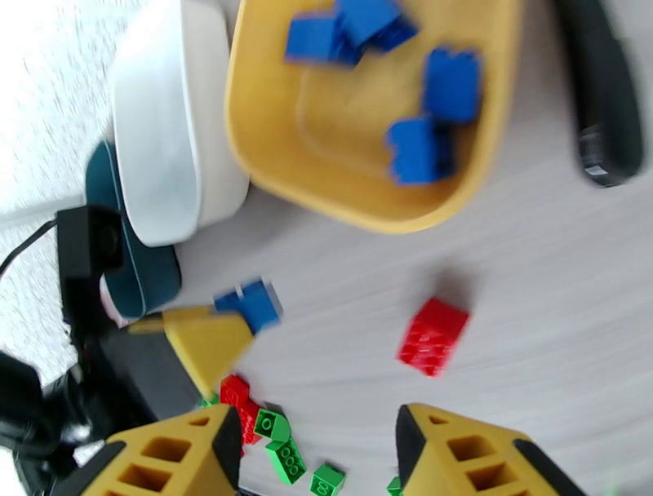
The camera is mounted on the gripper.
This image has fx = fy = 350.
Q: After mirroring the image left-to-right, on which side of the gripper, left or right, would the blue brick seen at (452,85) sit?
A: left
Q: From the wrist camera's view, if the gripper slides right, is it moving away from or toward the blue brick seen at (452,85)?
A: toward
